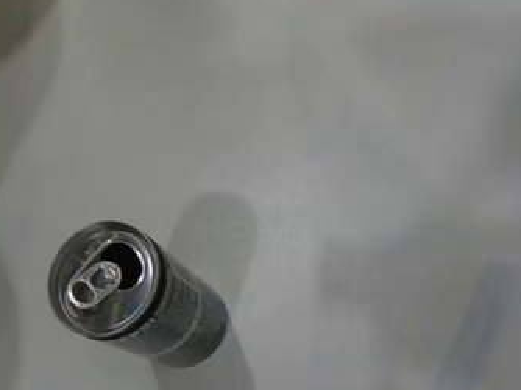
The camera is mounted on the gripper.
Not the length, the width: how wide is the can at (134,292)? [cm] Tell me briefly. About 4.6 cm.
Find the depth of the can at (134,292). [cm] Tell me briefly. Roughly 26.4 cm.
